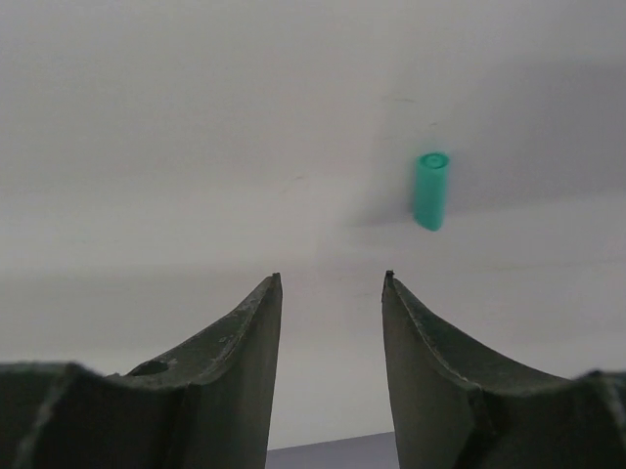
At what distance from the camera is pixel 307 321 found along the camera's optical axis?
0.737ft

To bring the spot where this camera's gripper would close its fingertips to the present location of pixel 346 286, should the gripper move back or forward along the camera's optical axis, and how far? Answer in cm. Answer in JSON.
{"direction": "forward", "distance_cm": 5.8}

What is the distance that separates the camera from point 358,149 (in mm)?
148

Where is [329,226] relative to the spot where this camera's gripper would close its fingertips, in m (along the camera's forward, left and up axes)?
(0.025, 0.000, 0.020)

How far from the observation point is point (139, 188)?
0.148 metres

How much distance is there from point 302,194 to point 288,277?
50 millimetres

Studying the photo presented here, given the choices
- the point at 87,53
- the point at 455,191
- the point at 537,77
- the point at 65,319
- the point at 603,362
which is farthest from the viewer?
the point at 603,362

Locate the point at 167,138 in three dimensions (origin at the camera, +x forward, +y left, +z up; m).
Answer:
(0.136, 0.046, 0.030)

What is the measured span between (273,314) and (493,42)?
10.5 centimetres

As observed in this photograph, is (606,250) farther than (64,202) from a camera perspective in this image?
Yes

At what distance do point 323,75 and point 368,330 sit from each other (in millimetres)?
156

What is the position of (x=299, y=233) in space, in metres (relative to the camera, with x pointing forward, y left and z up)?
(0.175, 0.005, 0.001)

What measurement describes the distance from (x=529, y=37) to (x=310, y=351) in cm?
19.1

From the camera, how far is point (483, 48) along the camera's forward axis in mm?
127

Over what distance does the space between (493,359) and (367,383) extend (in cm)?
23.3

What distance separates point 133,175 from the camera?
0.144m

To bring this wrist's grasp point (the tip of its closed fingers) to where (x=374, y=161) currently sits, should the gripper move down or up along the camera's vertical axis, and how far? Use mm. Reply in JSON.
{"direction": "up", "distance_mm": 44}

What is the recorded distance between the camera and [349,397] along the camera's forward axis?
1.009 feet

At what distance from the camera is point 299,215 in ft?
0.551

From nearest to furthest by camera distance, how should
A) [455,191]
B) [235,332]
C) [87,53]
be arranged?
1. [235,332]
2. [87,53]
3. [455,191]

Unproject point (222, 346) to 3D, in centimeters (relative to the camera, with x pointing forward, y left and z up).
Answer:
(8.5, 1.8, -2.2)

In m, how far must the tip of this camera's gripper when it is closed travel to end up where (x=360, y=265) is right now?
0.050

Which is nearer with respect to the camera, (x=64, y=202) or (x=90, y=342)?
(x=64, y=202)

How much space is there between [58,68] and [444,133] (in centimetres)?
12.0

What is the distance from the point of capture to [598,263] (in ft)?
0.740

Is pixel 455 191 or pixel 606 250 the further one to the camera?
pixel 606 250

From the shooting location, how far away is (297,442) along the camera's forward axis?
1.188ft
